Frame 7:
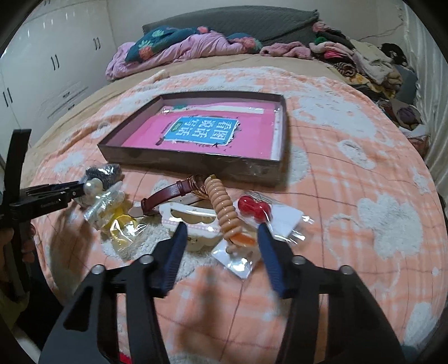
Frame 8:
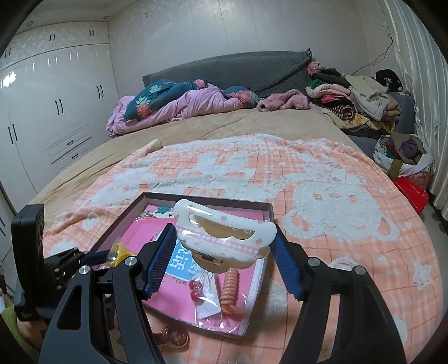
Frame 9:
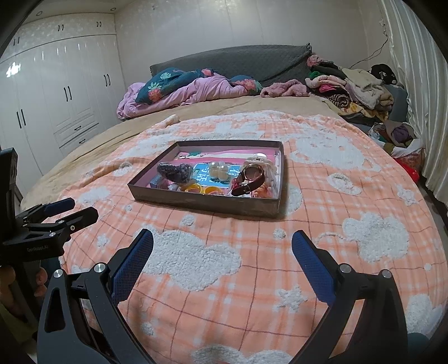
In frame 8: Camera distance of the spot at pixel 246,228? 0.108 metres.
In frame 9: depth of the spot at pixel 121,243 0.251 metres.
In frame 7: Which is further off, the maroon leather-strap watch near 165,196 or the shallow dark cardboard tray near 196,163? The shallow dark cardboard tray.
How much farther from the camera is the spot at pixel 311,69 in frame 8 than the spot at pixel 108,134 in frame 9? 0.218 metres.
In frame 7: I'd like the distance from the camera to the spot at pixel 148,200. 0.179 metres.
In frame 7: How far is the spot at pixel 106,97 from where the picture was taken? 0.730 metres.
